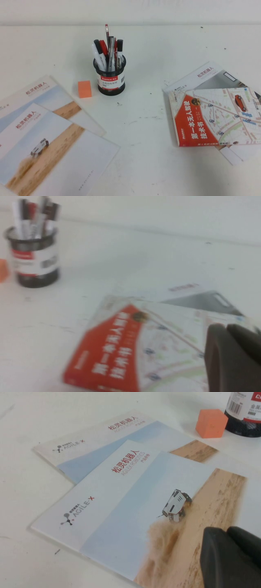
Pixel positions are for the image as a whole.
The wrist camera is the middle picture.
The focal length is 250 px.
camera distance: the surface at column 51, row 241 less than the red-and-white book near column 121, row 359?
No.
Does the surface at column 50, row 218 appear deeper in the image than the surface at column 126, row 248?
No.
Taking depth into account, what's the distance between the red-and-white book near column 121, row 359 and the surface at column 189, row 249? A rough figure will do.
45 centimeters.
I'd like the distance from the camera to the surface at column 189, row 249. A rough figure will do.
68 centimeters.
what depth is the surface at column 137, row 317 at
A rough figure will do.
40 centimeters.
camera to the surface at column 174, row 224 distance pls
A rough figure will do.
75 centimeters.
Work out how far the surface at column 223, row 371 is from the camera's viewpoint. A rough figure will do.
8 centimeters.
